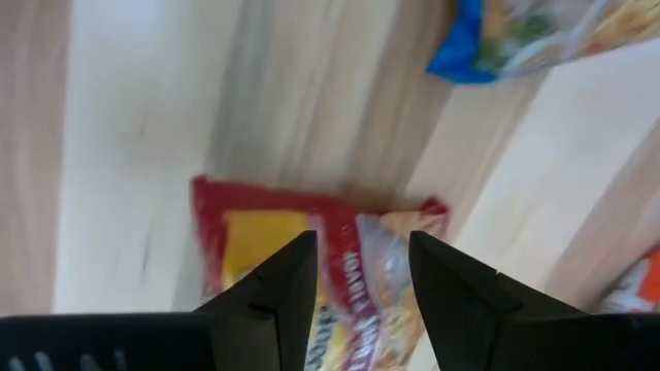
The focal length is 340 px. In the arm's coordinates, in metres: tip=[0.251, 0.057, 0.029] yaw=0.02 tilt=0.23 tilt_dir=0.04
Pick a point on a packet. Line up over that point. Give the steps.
Packet: pixel (367, 325)
Going straight down, the gripper lands at: (341, 210)
Gap right in the image ≈ 0.008 m
Gap up in the image ≈ -0.045 m
Image right, in the arm's axes = (cos(yaw), sin(yaw)) = (cos(0.02), sin(0.02)) = (1.000, 0.020)
Image up, in the arm's axes = (-sin(yaw), cos(yaw)) = (-0.020, 1.000)
Move = gap right × image right + gap up × image up = 0.008 × (1.000, 0.020) + (-0.045) × (-0.020, 1.000) = (0.009, -0.045) m
Goal = tip + move = (0.251, 0.057) + (0.009, -0.045) = (0.260, 0.012) m
Distance to move = √(0.009² + (-0.045)²) = 0.046 m
Lined up before the move (within 0.02 m)? 0.046 ≥ 0.02, so no
